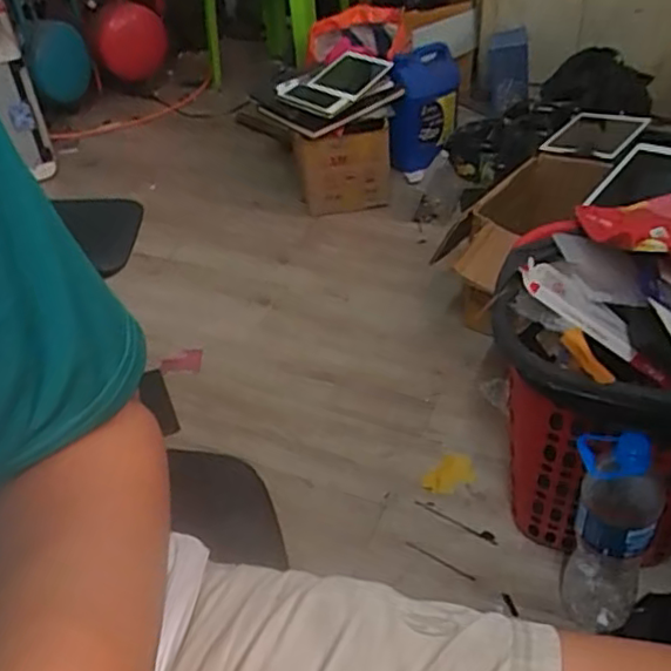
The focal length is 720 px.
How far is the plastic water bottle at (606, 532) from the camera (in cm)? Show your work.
Edge pixels: (625, 432), (602, 633)
Actual span ≈ 23.5 cm
Span in pixels = √((625 - 602)² + (633 - 432)²) = 202 px
Distance = focal length × actual span / span in pixels = 720 × 23.5 / 202 = 83.8 cm
